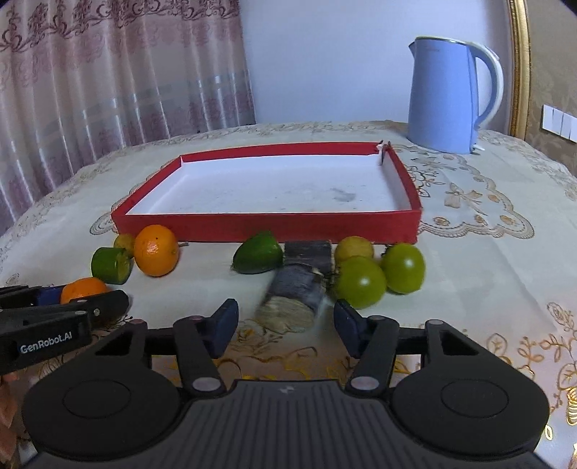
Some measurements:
> Which of the two, the red tray @ (x=267, y=226) or the yellow fruit @ (x=353, y=249), is further from the camera? Tell me briefly.
The red tray.
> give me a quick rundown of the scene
A table with a patterned white cloth holds a red-rimmed tray with a white inside, and a blue pitcher stands behind it. Several round green and orange fruit-like items and a few dark and grey pieces sit in front of the tray. Black gripper parts fill the bottom of the view, and a grey curtain hangs at the back left.
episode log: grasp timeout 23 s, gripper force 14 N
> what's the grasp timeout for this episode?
23 s
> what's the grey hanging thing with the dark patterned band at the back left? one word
Curtain
> Quick check: how far is the yellow fruit @ (x=353, y=249) from the green avocado-like fruit @ (x=258, y=253)? Measure in centimeters. Tell me briefly.
The distance is about 6.9 cm.
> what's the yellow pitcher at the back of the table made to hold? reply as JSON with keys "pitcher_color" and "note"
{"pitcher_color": "blue", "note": "The pitcher at the back is blue, not yellow; it's made to hold liquid."}
